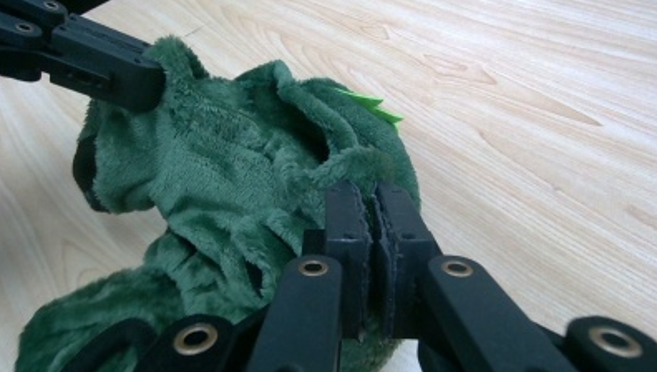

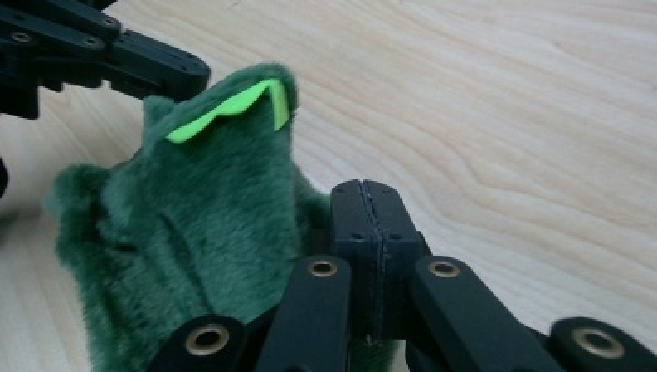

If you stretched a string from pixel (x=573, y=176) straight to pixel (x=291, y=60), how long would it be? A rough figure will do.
195 mm or so.
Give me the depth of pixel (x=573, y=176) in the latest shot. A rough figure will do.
Roughly 164 mm.
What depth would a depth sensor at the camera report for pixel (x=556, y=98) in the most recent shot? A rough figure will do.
Depth: 190 mm.
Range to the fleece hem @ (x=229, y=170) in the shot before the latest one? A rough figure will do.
About 137 mm from the camera.
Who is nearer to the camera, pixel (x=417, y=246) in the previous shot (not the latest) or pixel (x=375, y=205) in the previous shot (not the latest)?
Pretty sure it's pixel (x=417, y=246) in the previous shot (not the latest).
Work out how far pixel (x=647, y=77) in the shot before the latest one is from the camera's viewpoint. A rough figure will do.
Its depth is about 246 mm.
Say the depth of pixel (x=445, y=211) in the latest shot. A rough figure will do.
Roughly 170 mm from the viewpoint.
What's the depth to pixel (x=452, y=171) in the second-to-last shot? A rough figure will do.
I'd estimate 221 mm.
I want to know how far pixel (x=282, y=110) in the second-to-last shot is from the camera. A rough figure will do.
Its depth is about 158 mm.
